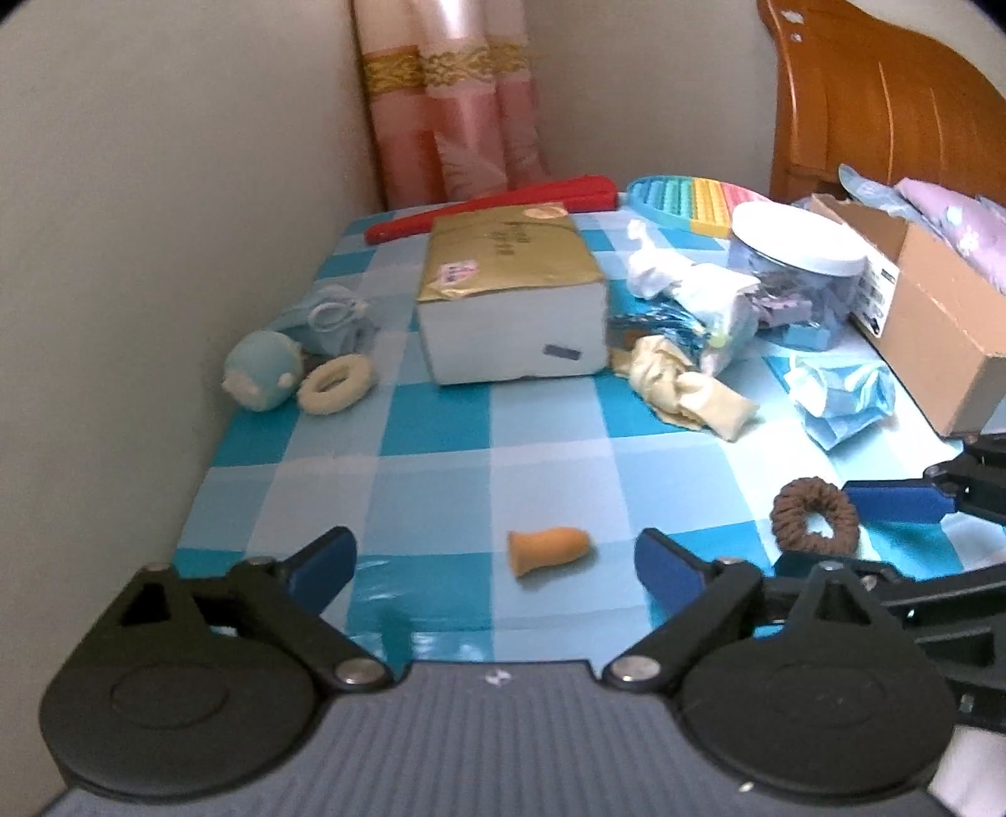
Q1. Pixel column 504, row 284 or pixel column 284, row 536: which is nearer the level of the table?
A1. Pixel column 284, row 536.

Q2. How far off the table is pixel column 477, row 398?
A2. About 0.0cm.

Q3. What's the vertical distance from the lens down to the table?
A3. About 16.6cm.

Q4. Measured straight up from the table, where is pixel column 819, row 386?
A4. About 3.9cm.

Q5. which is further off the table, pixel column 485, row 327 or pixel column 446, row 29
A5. Pixel column 446, row 29.

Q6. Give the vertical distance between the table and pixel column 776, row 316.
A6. About 1.7cm.

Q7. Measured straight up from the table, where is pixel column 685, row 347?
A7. About 2.1cm.

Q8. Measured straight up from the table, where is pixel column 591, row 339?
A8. About 2.5cm.

